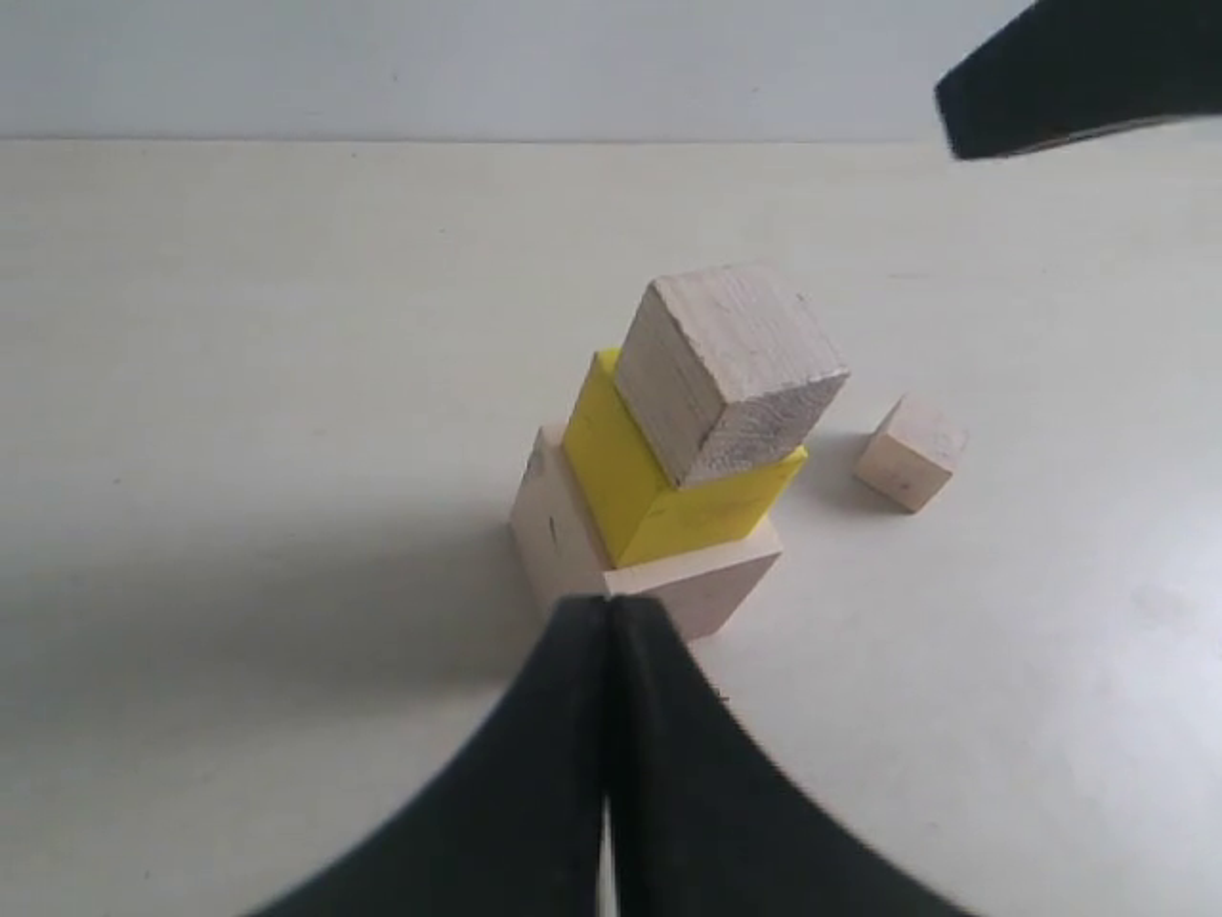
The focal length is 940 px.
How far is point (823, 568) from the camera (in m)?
0.475
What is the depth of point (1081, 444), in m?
0.579
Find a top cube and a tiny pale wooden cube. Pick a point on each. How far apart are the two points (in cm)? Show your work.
Top cube: pixel (728, 371), depth ≈ 27.7 cm
Tiny pale wooden cube: pixel (909, 459), depth ≈ 49.0 cm
Difference across the image ≈ 12.6 cm
Depth difference = 49.0 - 27.7 = 21.3 cm
Distance = sqrt(difference across the image^2 + depth difference^2) = sqrt(12.6^2 + 21.3^2) = 24.7 cm
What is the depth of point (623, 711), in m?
0.094
